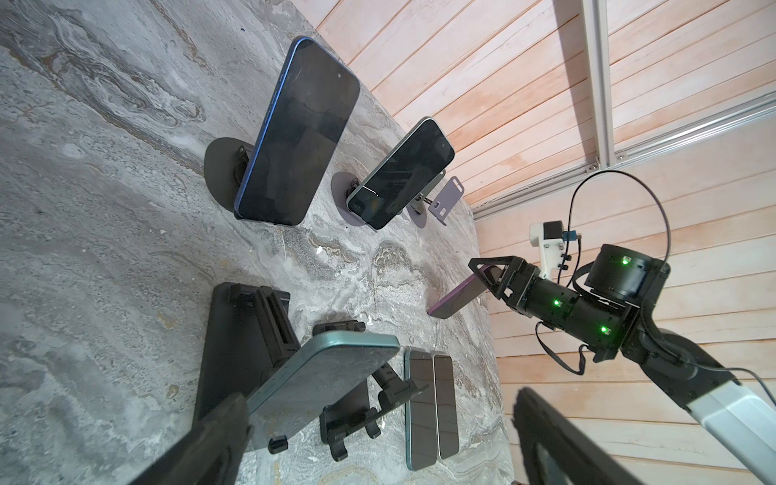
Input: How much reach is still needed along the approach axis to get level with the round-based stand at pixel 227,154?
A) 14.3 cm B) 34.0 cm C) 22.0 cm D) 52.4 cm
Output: C
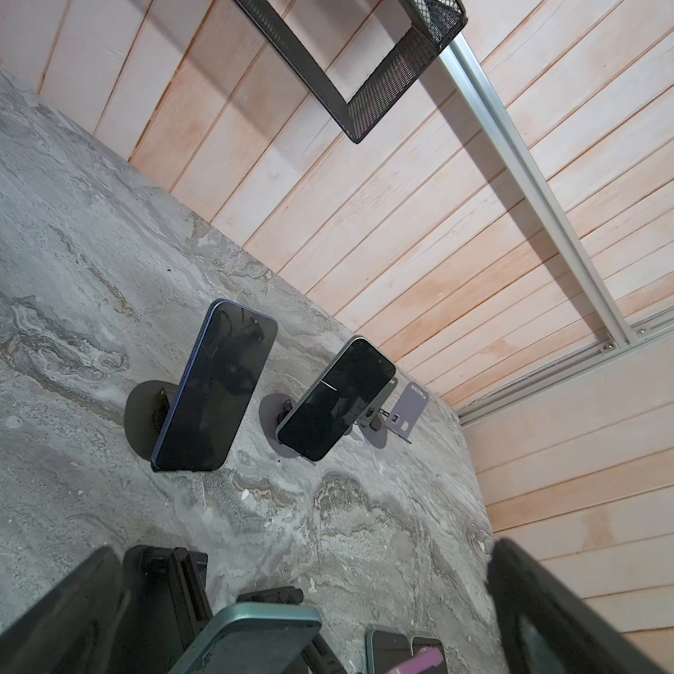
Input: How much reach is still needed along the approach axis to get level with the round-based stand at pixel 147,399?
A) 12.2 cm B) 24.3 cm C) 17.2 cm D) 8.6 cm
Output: B
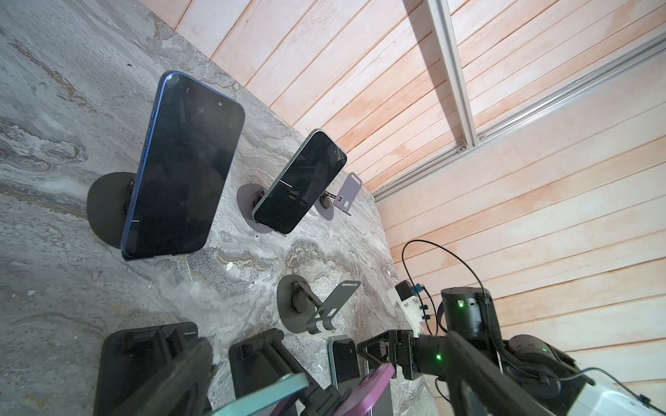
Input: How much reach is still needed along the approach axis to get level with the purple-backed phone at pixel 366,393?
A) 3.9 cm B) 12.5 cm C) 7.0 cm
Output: A
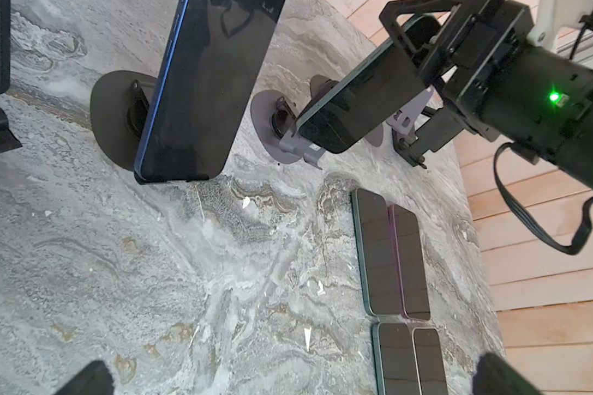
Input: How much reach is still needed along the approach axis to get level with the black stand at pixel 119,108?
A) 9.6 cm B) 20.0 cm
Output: B
